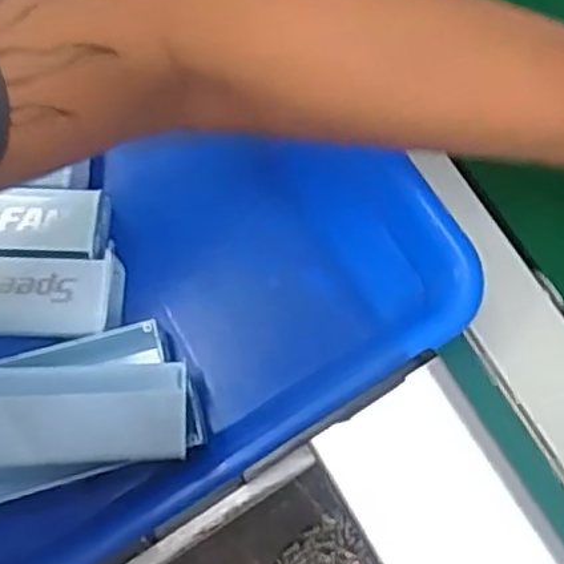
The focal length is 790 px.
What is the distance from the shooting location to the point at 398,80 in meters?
0.278

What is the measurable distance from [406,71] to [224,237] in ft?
0.456

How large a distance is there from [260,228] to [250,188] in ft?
0.064

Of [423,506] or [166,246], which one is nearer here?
[423,506]

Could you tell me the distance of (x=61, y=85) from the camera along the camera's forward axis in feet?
0.760

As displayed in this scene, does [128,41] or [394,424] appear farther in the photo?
[128,41]

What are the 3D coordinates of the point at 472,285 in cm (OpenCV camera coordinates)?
(8.1, 0.0, 33.8)

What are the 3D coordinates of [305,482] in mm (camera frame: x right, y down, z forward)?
(8, 67, 287)

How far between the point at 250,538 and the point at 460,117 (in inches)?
6.47

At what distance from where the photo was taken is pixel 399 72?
0.277 metres

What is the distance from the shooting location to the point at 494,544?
0.204 m

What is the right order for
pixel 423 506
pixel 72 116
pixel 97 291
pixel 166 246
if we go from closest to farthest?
1. pixel 423 506
2. pixel 72 116
3. pixel 97 291
4. pixel 166 246

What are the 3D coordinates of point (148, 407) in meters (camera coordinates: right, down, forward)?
(-0.048, 0.043, 0.298)

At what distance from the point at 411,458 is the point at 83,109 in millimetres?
140

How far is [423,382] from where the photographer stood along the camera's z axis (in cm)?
21.0

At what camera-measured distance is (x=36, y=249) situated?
1.123 ft

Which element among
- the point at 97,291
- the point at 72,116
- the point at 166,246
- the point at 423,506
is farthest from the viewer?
the point at 166,246

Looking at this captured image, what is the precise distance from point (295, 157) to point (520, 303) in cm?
12.0

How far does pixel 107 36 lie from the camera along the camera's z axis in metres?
0.239

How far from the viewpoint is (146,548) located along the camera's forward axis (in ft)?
0.679

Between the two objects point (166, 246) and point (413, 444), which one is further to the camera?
point (166, 246)

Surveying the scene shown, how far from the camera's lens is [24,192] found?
35.0cm

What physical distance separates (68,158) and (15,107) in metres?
0.039
